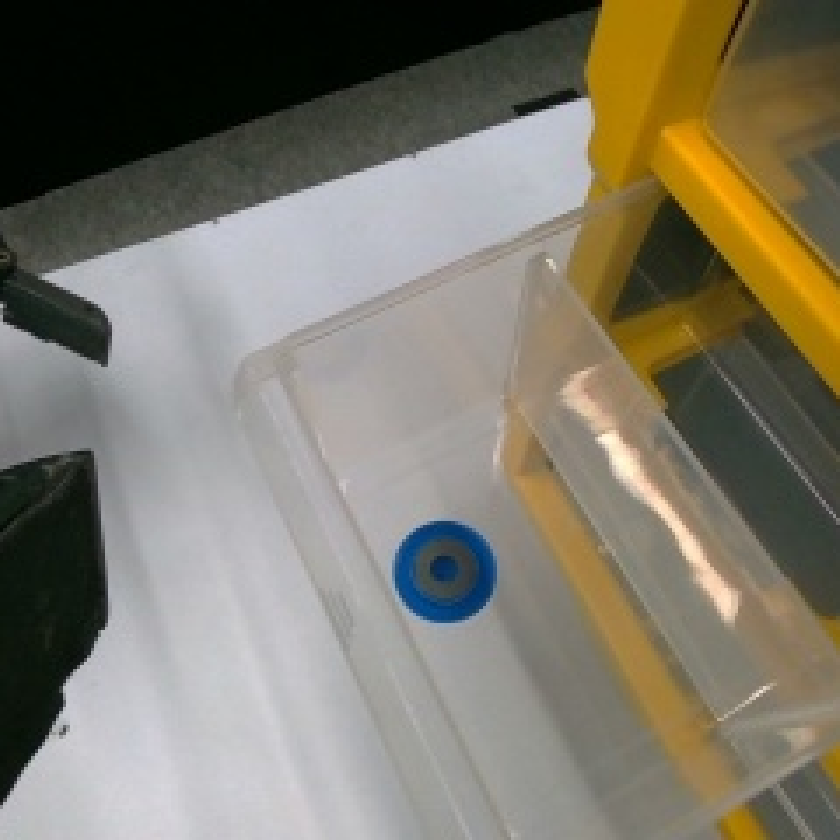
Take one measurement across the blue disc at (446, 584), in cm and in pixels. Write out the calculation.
Actual size ~ 2.7 cm
Endpoints: (446, 523), (446, 621)
Size in pixels = 621 - 523 = 98 px
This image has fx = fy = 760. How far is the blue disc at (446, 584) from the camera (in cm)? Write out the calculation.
Distance = focal length * actual size / size in pixels = 760 * 2.7 / 98 = 20.9 cm
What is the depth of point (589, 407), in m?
0.186
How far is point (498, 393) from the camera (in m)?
0.236
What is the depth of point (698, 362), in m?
0.251
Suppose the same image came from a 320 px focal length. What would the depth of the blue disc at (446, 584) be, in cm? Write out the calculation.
Distance = focal length * actual size / size in pixels = 320 * 2.7 / 98 = 8.8 cm
